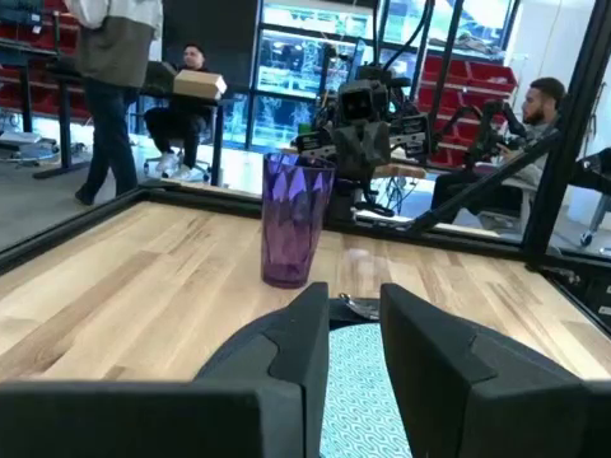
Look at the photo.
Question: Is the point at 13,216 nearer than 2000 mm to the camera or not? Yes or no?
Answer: no

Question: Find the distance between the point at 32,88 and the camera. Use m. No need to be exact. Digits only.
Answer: 3.66

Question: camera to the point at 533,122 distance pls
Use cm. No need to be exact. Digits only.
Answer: 222

